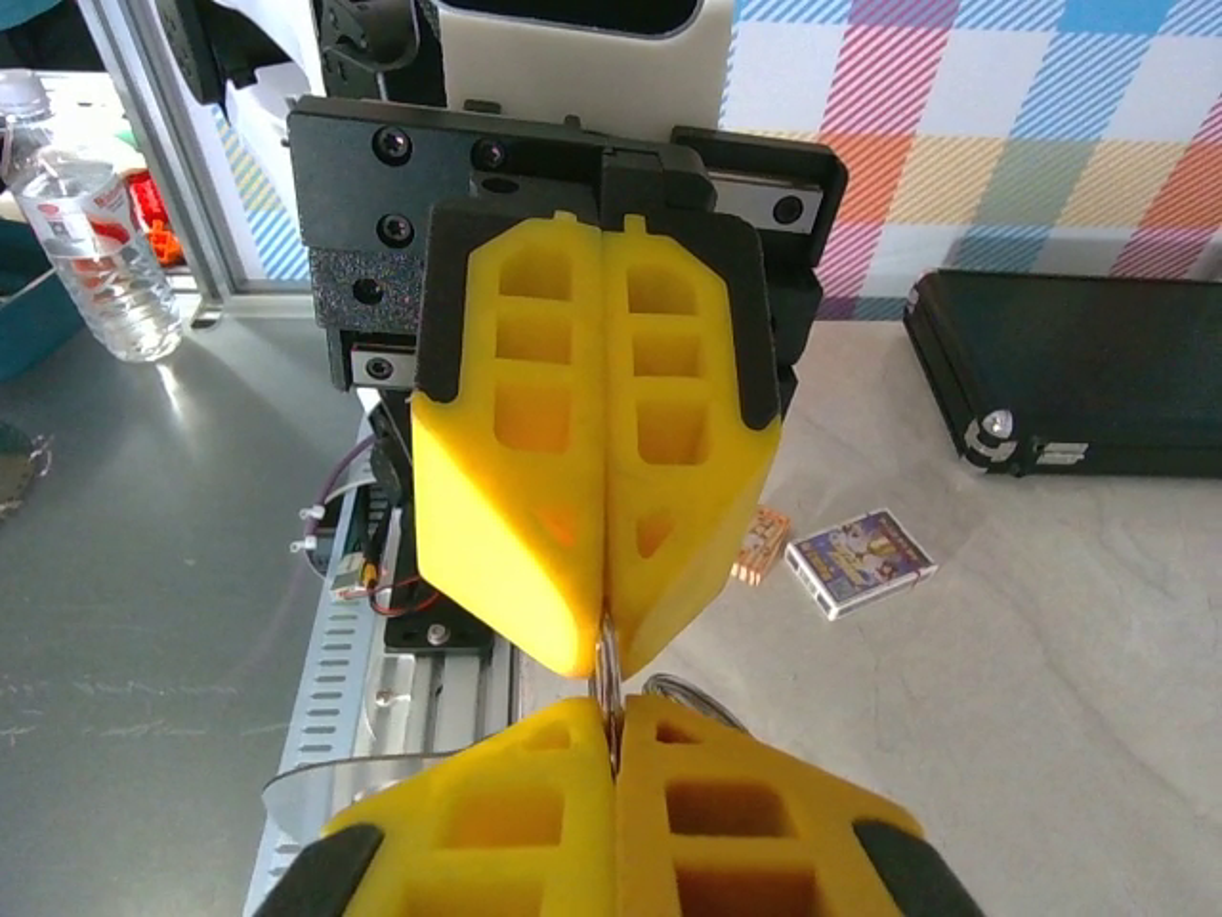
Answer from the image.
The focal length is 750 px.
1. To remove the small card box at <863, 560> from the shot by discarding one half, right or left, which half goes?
right
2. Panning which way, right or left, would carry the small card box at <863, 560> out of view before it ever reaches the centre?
left
